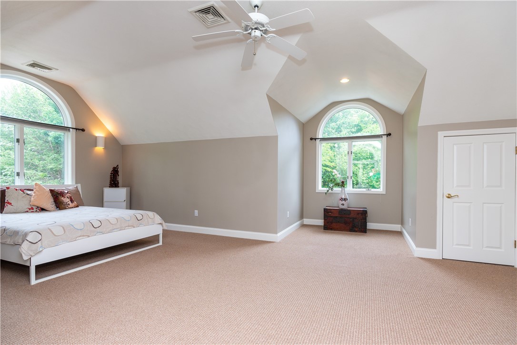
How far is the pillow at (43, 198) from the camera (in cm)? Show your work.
Edge pixels: (30, 200), (57, 209)
True size ~ 48.3 cm
Size in the image = sqrt((57 - 30)**2 + (209 - 200)**2) = 28 px
Focal length ~ 230 px
Depth = focal length * true size / size in the image = 230 * 48.3 / 28 = 396.8 cm
